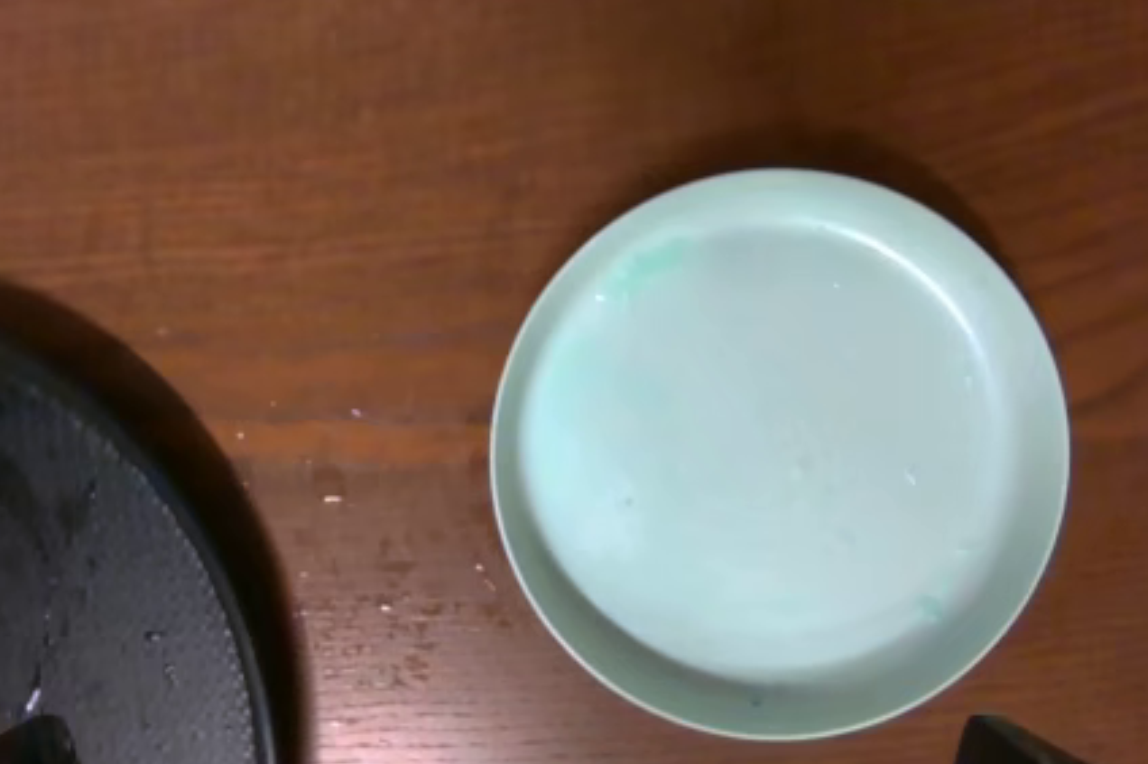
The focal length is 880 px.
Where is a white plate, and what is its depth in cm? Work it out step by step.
Location: (783, 418)
Opposite edges: (494, 455), (1068, 455)
Size in the image = 1068 - 494 = 574 px
True size ≈ 19.7 cm
Depth = focal length × true size / size in the image = 880 × 19.7 / 574 = 30.2 cm
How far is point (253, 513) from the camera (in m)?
0.336
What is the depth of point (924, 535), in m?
0.313
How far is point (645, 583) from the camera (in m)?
0.321
